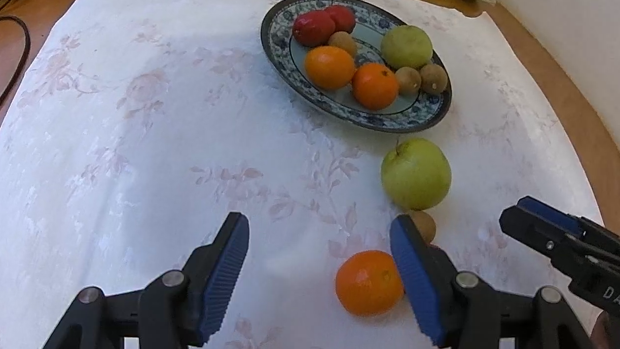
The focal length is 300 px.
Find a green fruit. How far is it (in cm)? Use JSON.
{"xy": [416, 171], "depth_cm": 16.9}
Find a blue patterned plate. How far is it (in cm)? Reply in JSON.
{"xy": [424, 110], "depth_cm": 24.3}
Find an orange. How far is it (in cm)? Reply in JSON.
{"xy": [369, 287], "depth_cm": 13.0}
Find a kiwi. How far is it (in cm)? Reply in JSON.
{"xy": [432, 75], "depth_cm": 24.2}
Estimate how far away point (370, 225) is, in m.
0.18
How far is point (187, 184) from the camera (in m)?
0.16
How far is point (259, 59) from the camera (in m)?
0.23
